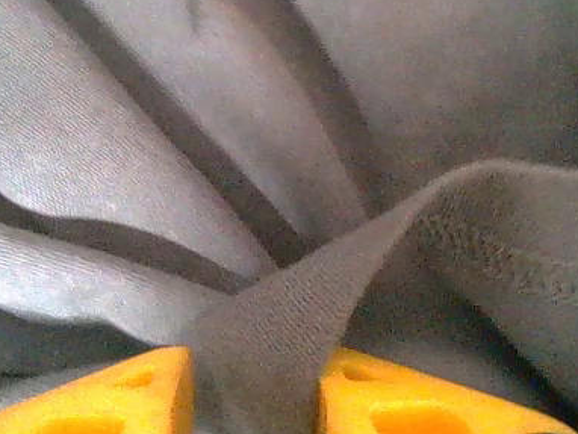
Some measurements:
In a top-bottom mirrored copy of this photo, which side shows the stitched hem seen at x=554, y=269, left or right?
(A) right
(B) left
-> (A)
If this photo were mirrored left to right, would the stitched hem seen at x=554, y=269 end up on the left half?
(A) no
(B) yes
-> (B)
